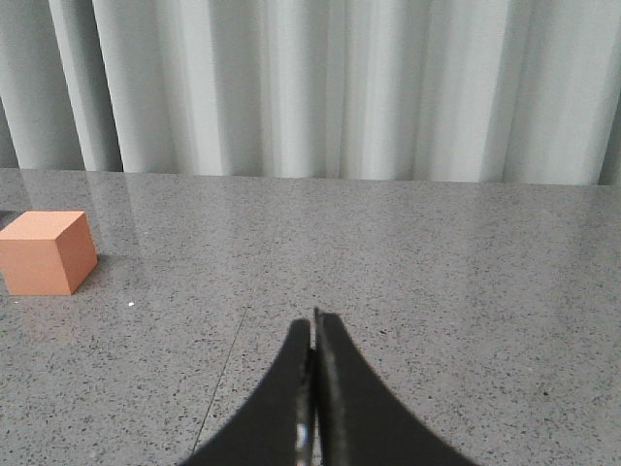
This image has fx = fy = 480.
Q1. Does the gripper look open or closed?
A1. It looks closed.

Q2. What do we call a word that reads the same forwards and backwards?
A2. A word that reads the same in both directions is called a palindrome.

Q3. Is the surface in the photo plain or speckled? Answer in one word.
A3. Speckled

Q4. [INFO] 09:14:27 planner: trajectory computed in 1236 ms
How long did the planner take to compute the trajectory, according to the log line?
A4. 1236 ms

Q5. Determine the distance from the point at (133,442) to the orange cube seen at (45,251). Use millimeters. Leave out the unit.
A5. 212

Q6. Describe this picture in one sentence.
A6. An orange block sits toward the left of a speckled grey surface, with pale vertical folds or panels behind it and dark pointed gripper fingers at the bottom.

